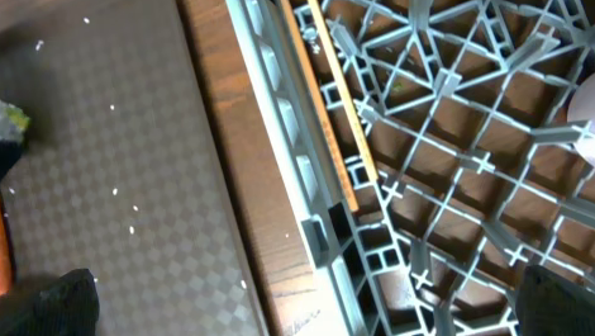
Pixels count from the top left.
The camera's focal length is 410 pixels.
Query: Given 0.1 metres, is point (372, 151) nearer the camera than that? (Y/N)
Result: N
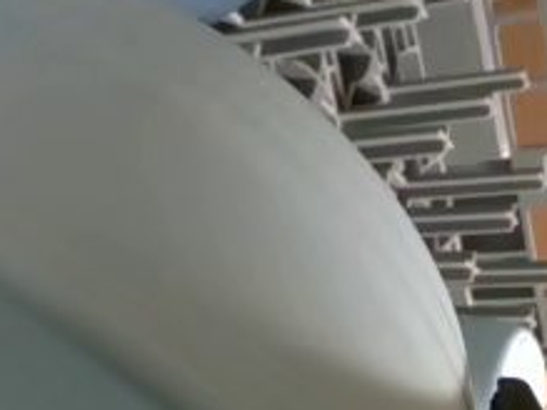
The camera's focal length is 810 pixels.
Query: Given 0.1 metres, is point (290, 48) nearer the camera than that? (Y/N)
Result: N
